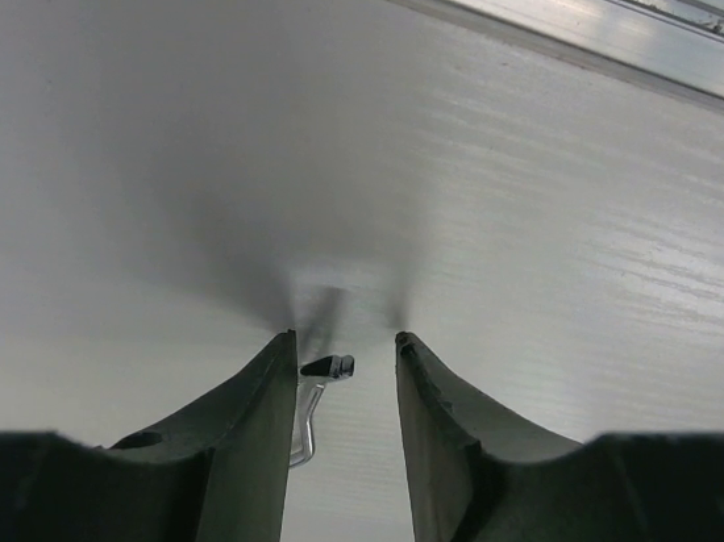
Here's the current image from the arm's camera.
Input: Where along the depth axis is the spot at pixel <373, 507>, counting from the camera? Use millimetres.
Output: 213 millimetres
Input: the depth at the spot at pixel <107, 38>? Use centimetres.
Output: 9.8 centimetres
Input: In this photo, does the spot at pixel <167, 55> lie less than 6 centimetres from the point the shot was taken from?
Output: no
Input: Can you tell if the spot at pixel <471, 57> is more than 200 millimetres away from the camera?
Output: no
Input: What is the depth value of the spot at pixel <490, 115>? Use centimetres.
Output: 11.1 centimetres
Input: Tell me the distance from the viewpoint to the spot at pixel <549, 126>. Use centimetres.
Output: 11.4 centimetres
